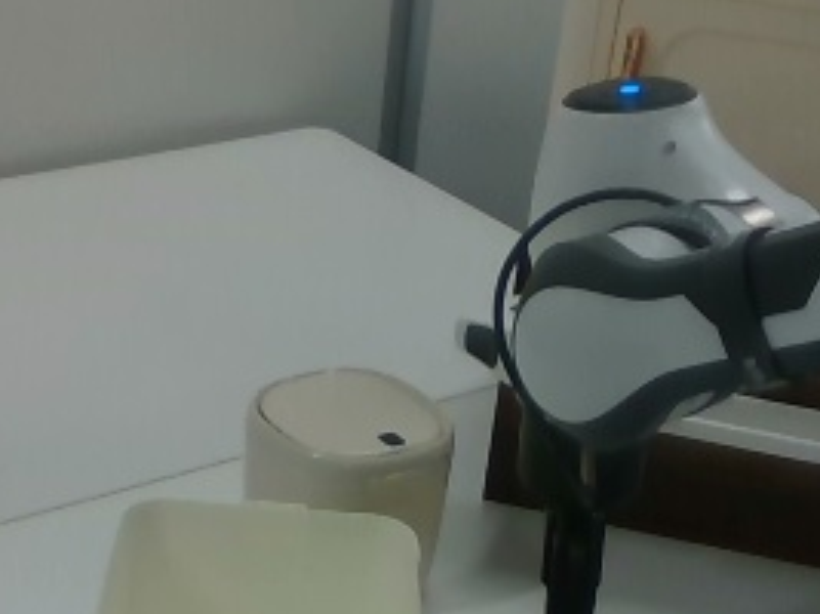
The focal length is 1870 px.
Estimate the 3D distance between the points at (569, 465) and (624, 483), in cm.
3.5
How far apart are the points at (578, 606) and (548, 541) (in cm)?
5.2
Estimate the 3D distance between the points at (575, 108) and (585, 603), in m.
0.275
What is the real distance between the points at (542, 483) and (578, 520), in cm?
3.0
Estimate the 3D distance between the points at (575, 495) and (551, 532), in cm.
4.2
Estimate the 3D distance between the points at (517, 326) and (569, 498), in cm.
18.6
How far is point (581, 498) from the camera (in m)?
1.055
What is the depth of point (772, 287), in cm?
78.8
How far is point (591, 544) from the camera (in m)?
1.068
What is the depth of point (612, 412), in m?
0.870
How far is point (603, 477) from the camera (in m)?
1.047
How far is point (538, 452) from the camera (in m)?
1.054
